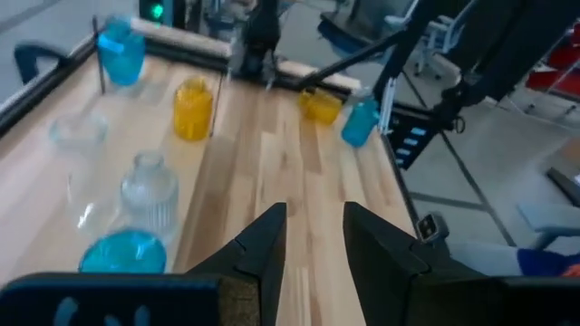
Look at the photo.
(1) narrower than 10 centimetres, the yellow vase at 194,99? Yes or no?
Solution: yes
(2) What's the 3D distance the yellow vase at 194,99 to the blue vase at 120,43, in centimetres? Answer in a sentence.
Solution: Going straight from the yellow vase at 194,99 to the blue vase at 120,43 covers 24.5 centimetres.
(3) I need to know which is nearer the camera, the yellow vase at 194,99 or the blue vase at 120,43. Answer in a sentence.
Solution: Comparing the yellow vase at 194,99 and the blue vase at 120,43, the smaller distance from the camera belongs to the yellow vase.
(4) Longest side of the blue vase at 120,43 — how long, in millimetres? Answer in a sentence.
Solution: In the real world, the longest dimension of the blue vase at 120,43 is about 124 millimetres.
